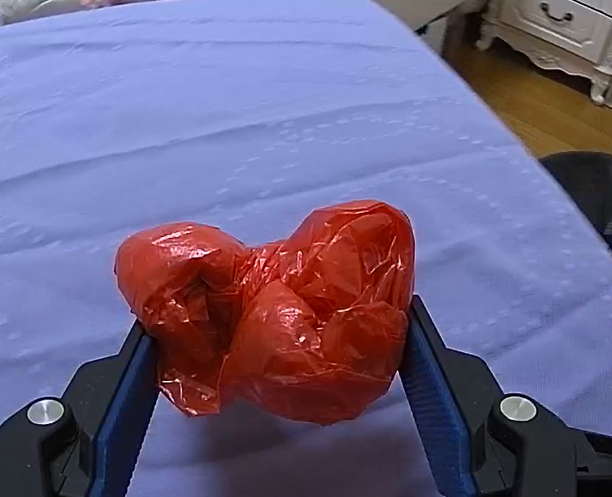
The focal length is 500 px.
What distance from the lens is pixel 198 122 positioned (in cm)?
25.9

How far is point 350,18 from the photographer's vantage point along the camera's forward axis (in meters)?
0.365

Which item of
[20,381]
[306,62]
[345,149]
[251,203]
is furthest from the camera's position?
[306,62]

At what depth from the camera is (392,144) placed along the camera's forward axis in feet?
0.844

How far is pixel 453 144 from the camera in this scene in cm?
26.1

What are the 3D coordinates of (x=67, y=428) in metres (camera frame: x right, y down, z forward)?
(-0.038, 0.030, 0.071)

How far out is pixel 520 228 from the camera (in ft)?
0.728

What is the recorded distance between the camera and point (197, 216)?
8.44 inches

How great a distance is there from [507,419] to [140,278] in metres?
0.078

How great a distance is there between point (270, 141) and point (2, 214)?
0.459ft

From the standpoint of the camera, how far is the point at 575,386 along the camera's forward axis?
0.168 metres

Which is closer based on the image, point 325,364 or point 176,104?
point 325,364

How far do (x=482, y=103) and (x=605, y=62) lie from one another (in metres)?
1.613

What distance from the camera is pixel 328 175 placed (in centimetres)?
23.8

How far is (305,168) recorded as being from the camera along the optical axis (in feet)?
0.788

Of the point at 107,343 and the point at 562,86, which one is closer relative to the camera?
the point at 107,343

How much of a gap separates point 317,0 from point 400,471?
0.371 m

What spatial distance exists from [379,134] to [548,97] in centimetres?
160.6

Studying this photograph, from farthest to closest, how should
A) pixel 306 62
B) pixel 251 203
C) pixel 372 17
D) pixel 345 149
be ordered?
1. pixel 372 17
2. pixel 306 62
3. pixel 345 149
4. pixel 251 203

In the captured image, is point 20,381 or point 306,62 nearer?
point 20,381

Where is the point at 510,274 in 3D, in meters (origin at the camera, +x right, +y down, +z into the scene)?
(0.088, 0.013, 0.203)

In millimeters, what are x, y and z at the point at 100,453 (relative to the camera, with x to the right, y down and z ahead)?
(-31, 33, 69)

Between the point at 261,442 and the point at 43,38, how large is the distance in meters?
0.333
